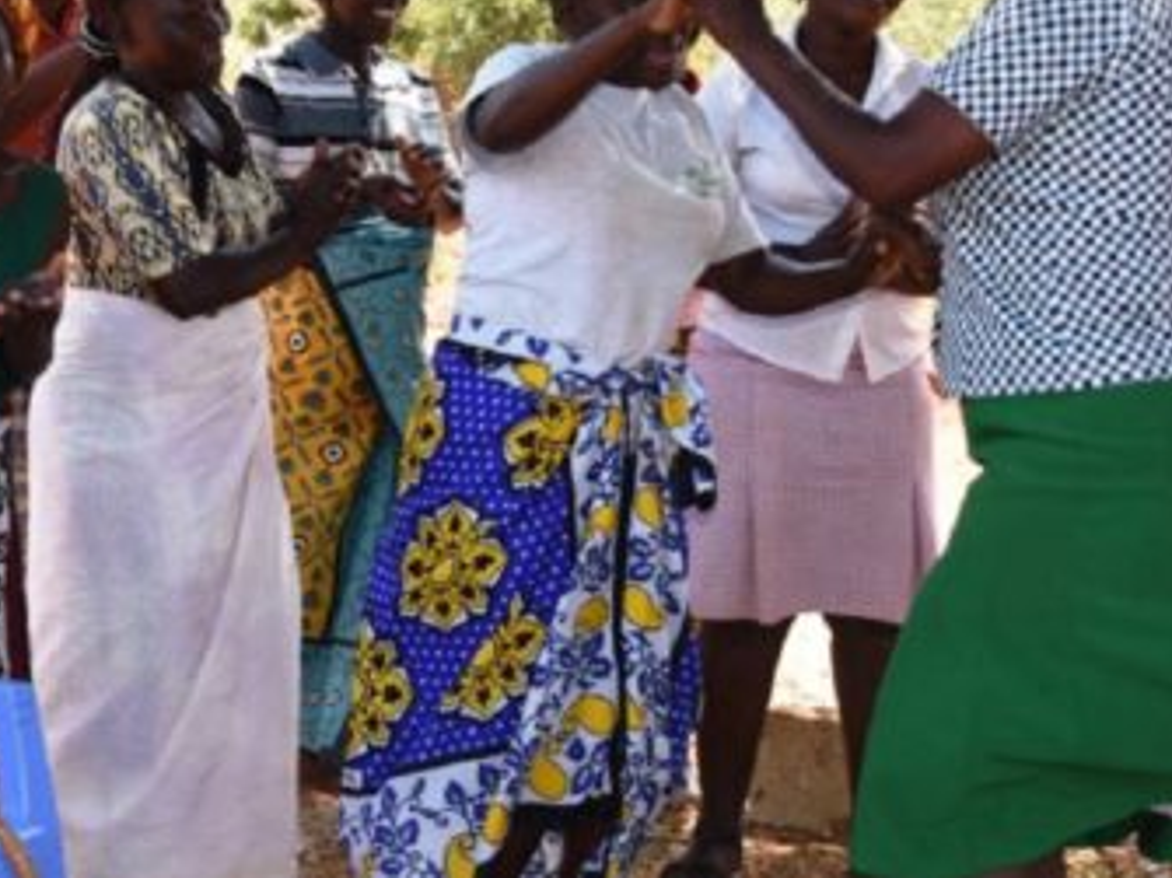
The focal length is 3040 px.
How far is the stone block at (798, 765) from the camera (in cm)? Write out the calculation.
Opposite edges: (804, 711), (805, 837)
Actual size ≈ 24.6 cm
Size in pixels = sqrt((805 - 804)^2 + (837 - 711)^2) = 126 px
Distance = focal length * actual size / size in pixels = 3040 * 24.6 / 126 = 593.5 cm
